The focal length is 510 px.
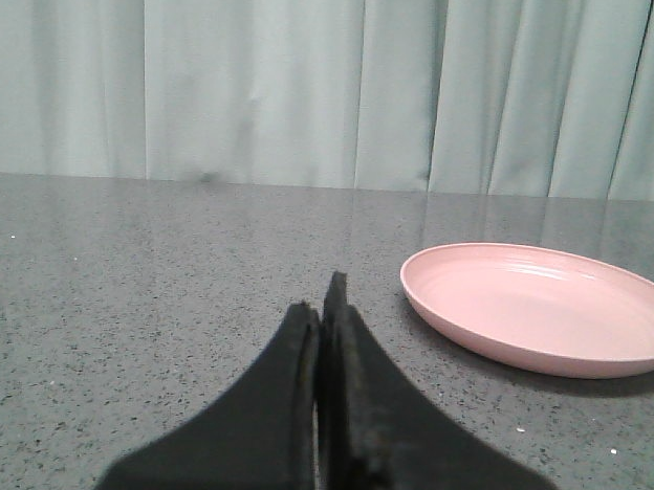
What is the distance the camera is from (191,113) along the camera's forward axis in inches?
29.78

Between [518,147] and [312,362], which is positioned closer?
[312,362]

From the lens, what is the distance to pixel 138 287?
1.363ft

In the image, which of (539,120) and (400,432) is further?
(539,120)

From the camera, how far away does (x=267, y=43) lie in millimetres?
725

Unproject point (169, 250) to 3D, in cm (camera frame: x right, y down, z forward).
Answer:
(-15.3, 0.5, 50.0)

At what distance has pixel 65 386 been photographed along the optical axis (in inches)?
11.34

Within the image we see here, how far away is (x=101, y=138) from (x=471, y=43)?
1.833ft

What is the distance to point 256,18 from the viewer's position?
0.714 metres

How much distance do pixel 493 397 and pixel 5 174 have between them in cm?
78.8

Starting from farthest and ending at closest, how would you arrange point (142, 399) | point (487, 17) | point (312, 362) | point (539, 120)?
point (539, 120)
point (487, 17)
point (142, 399)
point (312, 362)

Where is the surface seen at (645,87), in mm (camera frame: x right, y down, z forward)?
(466, -231, 749)

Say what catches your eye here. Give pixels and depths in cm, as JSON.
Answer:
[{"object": "plate", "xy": [537, 306], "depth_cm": 40.5}]

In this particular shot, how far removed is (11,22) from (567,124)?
0.814 m

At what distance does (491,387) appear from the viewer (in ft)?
0.997

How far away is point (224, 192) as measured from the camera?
740mm

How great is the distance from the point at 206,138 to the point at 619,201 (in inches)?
25.23

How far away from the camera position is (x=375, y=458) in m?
0.064
